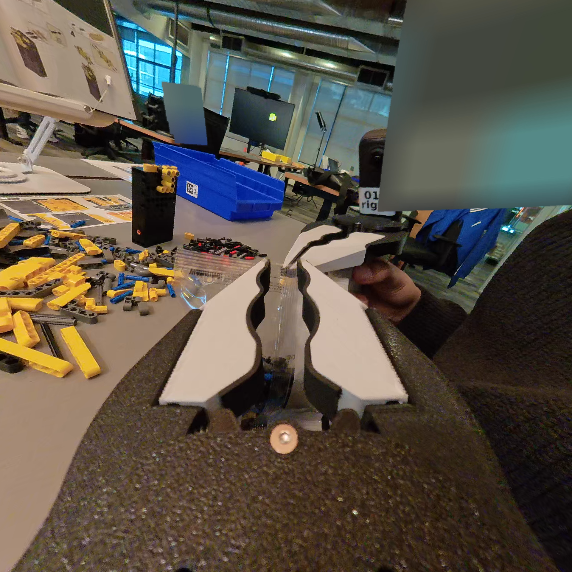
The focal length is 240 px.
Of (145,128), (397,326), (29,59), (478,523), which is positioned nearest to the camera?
(478,523)

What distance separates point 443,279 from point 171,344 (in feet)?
13.29

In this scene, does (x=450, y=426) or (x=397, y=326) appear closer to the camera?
(x=450, y=426)

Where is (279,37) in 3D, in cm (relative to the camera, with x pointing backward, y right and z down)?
(-470.7, -12.0, -486.4)

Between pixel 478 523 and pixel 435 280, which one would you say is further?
pixel 435 280

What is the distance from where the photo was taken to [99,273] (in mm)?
258

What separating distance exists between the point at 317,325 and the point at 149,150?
280.1 cm

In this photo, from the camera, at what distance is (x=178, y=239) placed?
0.41 metres

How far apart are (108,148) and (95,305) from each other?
4522 millimetres

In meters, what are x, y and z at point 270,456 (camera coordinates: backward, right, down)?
(-0.049, -0.003, 0.035)

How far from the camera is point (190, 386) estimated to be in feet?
0.22

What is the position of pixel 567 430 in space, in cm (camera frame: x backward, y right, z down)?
(-11.9, 14.0, 7.2)

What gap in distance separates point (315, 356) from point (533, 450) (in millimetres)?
147

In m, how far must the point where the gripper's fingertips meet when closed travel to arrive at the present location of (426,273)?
3.84

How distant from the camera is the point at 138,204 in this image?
0.32 m

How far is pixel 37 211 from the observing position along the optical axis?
13.61 inches

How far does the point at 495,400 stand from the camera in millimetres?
153

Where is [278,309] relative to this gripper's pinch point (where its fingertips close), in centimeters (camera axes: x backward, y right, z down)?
(-0.6, -0.5, 3.0)

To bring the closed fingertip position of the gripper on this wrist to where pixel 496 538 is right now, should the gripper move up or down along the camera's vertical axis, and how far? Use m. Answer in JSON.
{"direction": "down", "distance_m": 0.056}

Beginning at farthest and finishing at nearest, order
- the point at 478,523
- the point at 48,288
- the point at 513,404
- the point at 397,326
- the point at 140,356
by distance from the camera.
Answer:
the point at 397,326
the point at 48,288
the point at 140,356
the point at 513,404
the point at 478,523

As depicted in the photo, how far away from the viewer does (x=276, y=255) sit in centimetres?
46.9

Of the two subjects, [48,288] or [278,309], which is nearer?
[278,309]

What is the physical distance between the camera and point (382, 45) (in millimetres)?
4082

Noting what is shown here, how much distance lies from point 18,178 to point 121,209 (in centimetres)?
16.1

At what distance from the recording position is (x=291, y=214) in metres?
4.12

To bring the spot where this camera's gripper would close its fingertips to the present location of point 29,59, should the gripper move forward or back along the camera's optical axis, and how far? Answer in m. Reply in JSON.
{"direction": "forward", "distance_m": 0.178}

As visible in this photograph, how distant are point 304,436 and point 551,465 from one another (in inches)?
6.03
